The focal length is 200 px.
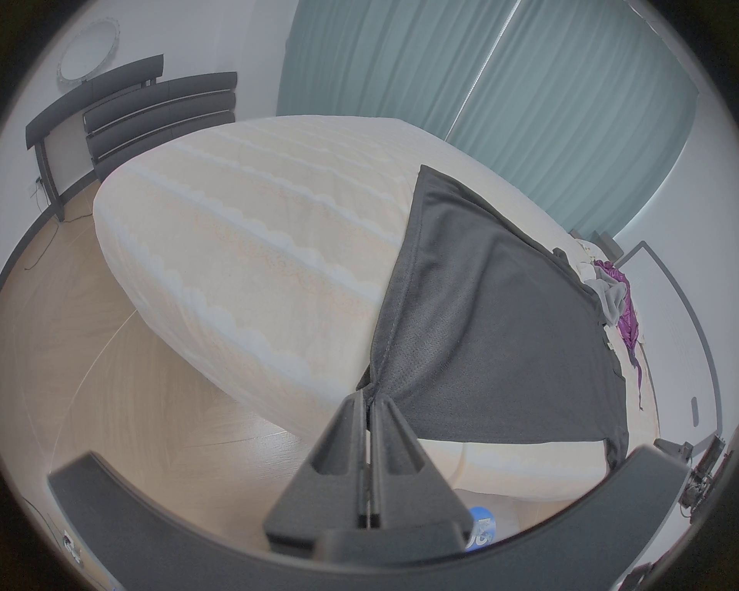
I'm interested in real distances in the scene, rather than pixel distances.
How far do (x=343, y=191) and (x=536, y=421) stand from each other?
1.050ft

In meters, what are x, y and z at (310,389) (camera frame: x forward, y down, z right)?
(0.113, 0.058, -0.036)

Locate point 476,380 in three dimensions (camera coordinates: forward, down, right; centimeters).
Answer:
(13.9, 6.6, 8.4)

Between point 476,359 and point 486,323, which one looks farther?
point 486,323

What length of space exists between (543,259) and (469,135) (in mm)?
1395

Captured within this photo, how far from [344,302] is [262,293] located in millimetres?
58

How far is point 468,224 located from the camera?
265 mm

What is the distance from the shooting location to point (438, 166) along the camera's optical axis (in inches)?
18.28

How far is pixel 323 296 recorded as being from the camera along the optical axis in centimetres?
14.0

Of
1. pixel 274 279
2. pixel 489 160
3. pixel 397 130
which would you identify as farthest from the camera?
pixel 489 160

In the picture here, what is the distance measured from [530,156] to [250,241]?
180.6 cm

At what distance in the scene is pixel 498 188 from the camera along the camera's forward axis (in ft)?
2.060

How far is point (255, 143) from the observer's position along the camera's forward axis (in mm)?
248

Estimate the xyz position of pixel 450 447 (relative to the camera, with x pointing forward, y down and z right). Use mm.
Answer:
(113, 105, 56)

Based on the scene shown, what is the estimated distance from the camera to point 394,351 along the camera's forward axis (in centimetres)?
12.7

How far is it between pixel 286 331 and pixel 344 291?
1.98 inches

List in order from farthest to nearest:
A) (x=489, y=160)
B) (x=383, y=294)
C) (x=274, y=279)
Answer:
1. (x=489, y=160)
2. (x=383, y=294)
3. (x=274, y=279)

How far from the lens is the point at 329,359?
12.1 centimetres

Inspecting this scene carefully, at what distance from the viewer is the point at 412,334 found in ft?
0.454

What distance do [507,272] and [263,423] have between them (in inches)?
22.53

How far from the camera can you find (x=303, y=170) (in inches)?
8.98

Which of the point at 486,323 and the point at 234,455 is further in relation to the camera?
the point at 234,455

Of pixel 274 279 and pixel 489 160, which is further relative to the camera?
pixel 489 160
